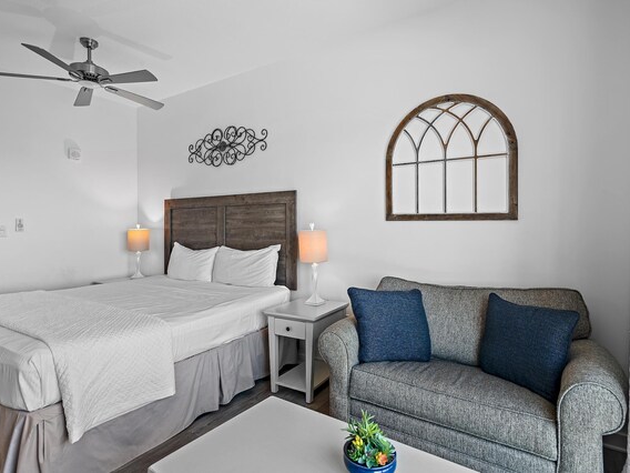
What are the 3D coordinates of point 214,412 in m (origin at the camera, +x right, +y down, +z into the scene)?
(-0.67, 1.18, 2.50)

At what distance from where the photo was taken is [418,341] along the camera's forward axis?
2146mm

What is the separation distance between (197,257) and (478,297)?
8.50 ft

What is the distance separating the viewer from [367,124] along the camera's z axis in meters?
2.98

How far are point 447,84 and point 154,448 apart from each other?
296cm

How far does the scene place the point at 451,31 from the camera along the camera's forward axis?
2.62 metres

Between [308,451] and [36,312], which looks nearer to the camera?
[308,451]

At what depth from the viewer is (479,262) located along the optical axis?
8.36ft

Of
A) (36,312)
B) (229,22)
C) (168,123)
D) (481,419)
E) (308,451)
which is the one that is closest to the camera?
(308,451)

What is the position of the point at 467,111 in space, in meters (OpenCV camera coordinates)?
(1.04, -0.85, 2.56)

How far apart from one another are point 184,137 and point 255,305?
2345 mm

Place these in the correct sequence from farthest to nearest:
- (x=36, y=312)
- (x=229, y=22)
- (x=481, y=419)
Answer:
(x=229, y=22), (x=36, y=312), (x=481, y=419)

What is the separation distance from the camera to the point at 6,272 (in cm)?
346

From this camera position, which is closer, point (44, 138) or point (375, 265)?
point (375, 265)

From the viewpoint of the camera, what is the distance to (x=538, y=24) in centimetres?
234

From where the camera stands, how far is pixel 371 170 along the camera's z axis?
117 inches

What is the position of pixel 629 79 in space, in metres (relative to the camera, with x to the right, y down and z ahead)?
(1.74, -0.87, 2.08)

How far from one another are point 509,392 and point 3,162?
4.37 m

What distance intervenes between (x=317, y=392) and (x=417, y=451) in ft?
4.88

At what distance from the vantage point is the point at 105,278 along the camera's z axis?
14.2 ft

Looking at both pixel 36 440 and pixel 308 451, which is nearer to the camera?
pixel 308 451

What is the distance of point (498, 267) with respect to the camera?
8.15 feet

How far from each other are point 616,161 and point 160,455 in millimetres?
3029
